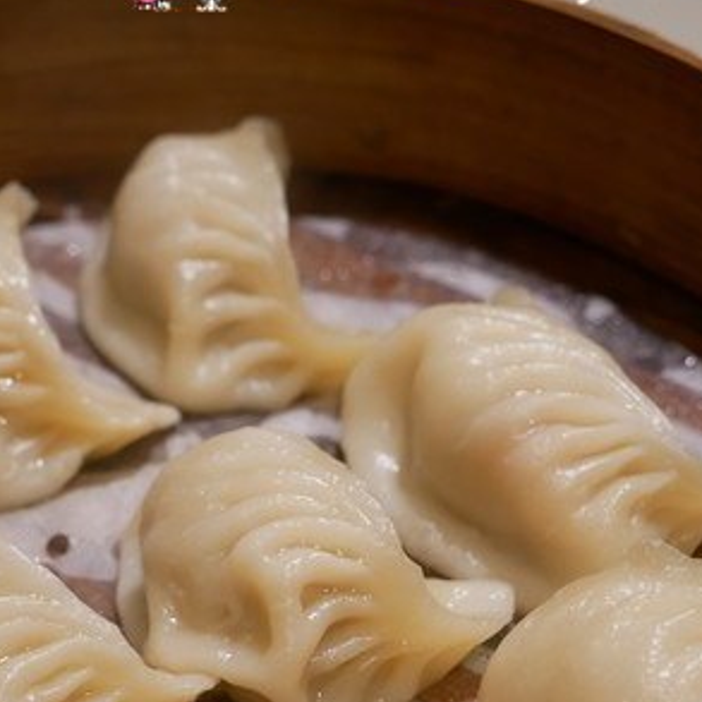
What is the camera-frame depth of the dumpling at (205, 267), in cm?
44.9
